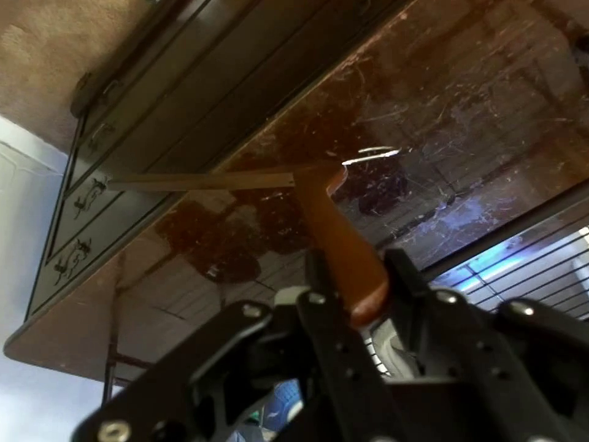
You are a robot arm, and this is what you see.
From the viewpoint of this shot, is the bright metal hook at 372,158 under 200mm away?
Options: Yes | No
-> No
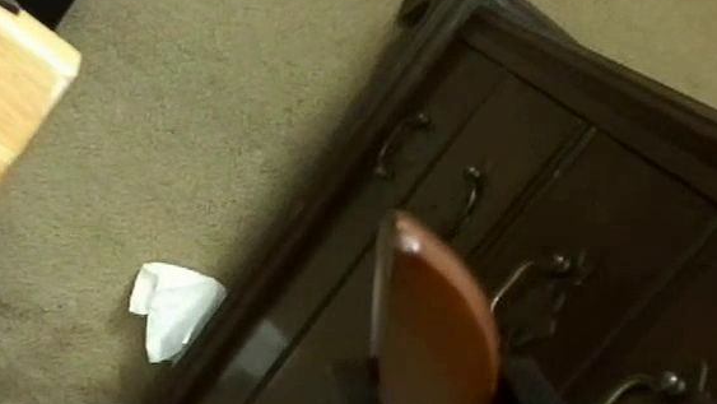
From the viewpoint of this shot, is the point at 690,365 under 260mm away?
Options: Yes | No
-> No
